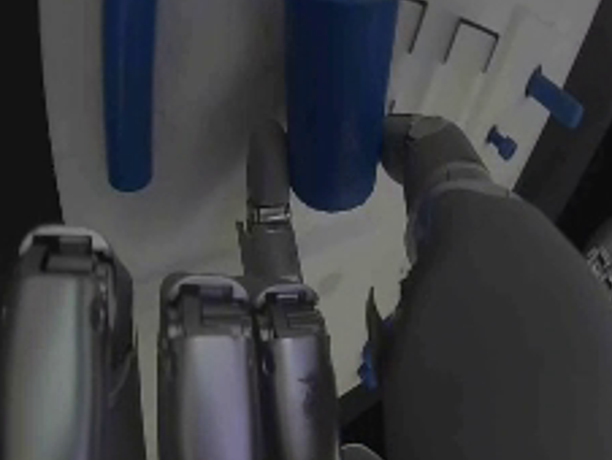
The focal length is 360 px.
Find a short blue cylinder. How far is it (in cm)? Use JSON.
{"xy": [342, 17], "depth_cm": 9.0}
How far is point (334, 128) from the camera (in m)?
0.110
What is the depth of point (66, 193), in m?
0.097
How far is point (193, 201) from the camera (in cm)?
13.3
